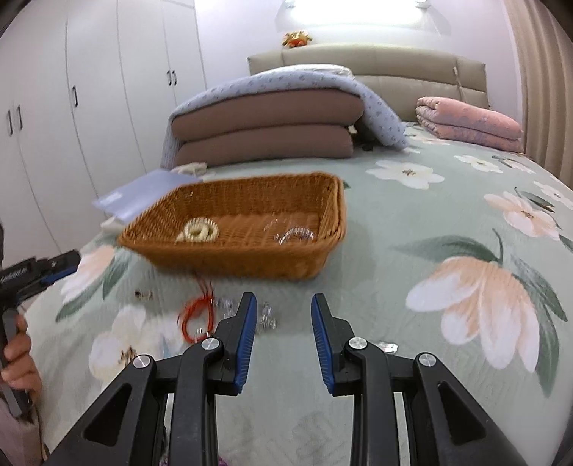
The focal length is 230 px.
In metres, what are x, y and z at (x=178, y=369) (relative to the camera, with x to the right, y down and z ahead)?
(-0.035, 0.043, 0.059)

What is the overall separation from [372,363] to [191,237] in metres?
0.273

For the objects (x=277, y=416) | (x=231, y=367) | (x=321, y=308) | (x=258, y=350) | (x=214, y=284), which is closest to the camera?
(x=231, y=367)

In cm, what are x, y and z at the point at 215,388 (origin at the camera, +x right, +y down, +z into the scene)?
(-2.3, 5.0, 6.1)

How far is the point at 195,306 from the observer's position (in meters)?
0.223

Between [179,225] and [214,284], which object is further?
[179,225]

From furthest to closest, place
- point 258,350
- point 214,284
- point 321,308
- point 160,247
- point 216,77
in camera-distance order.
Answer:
point 216,77
point 214,284
point 160,247
point 258,350
point 321,308

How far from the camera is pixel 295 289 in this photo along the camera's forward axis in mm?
238

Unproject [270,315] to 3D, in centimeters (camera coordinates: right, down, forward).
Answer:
(-1.5, 7.8, 21.2)

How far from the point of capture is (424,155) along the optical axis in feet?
2.095

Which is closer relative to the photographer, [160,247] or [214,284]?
[160,247]

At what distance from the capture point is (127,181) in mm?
1164

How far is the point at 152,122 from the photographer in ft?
4.192

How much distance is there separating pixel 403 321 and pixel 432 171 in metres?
0.483

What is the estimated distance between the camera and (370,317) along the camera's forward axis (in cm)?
19.3

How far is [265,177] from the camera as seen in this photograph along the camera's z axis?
358mm

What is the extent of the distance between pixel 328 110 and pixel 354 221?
428 mm

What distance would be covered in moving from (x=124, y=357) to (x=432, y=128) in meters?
1.455

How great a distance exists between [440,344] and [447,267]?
108mm

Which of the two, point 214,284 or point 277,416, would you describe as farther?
point 214,284

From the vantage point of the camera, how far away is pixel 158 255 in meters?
0.251

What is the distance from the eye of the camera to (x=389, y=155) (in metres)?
0.638

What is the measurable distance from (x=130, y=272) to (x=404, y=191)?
50.1cm
